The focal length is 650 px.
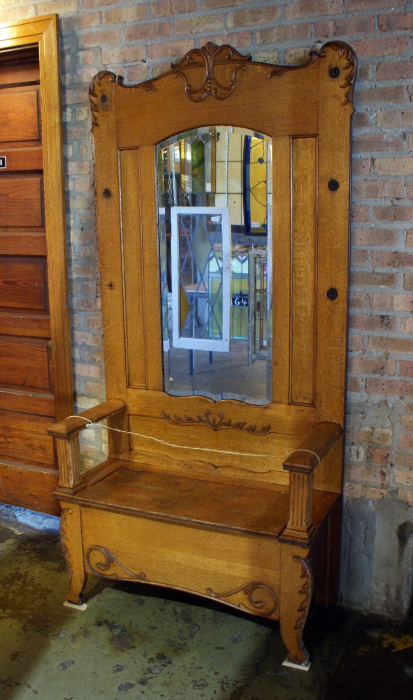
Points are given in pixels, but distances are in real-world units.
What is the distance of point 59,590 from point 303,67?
2.34 meters

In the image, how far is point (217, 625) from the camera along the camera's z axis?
2553 millimetres

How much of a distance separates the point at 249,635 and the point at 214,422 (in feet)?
2.73

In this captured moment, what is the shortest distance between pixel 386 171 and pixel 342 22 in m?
0.55

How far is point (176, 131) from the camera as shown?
2.59 meters

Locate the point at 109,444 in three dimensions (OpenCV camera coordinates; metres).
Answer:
(-0.44, 0.43, 2.96)

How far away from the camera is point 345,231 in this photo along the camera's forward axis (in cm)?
238

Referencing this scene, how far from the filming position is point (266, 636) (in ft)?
8.14

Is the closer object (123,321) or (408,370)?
(408,370)

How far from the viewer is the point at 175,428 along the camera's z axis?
9.19 ft

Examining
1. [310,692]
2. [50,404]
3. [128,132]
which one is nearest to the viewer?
[310,692]

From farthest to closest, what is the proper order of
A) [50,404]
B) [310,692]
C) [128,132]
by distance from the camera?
1. [50,404]
2. [128,132]
3. [310,692]

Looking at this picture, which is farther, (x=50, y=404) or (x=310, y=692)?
(x=50, y=404)

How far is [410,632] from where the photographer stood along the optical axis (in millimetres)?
2492

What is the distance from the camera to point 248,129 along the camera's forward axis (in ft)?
8.13

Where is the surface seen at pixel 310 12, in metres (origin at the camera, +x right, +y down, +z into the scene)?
(0.37, -1.21, 2.34)

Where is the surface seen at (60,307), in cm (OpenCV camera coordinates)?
(-69, -20, 305)

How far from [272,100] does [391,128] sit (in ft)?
1.48

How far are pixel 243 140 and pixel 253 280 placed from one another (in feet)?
1.76

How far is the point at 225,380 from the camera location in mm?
2668

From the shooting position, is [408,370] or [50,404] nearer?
[408,370]

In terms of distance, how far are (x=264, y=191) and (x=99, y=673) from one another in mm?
1858

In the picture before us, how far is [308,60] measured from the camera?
2.37 meters
